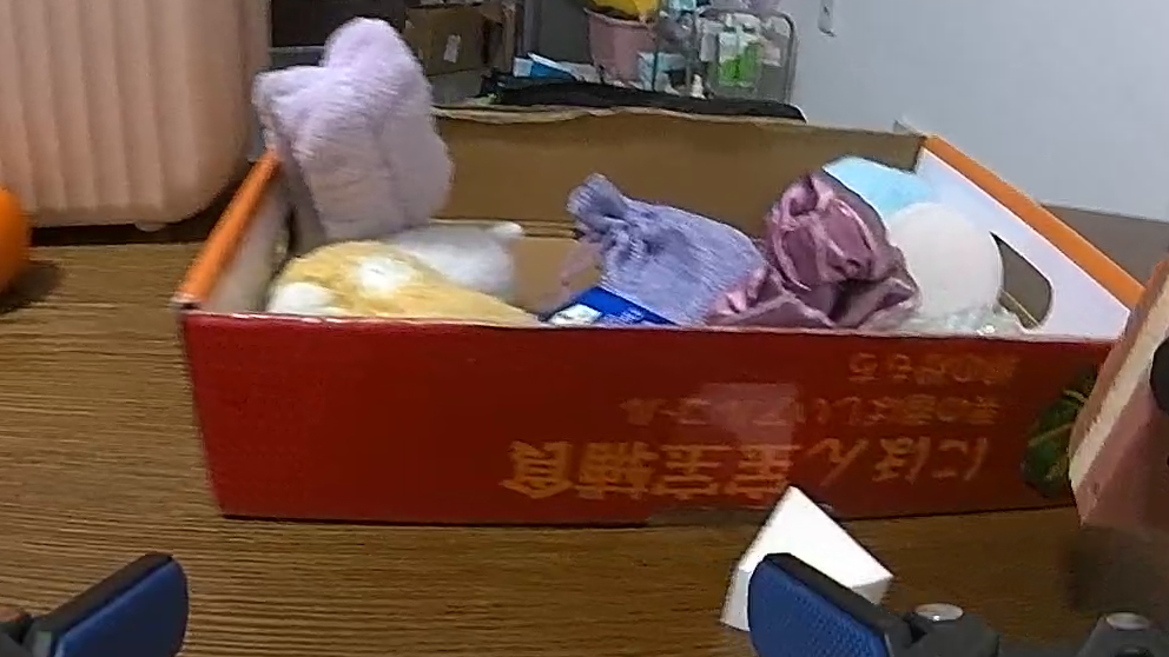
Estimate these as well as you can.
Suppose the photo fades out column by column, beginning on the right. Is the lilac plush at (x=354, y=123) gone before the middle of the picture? no
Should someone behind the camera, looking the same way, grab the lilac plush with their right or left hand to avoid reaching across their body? left
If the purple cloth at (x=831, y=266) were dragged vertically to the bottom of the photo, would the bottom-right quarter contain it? yes
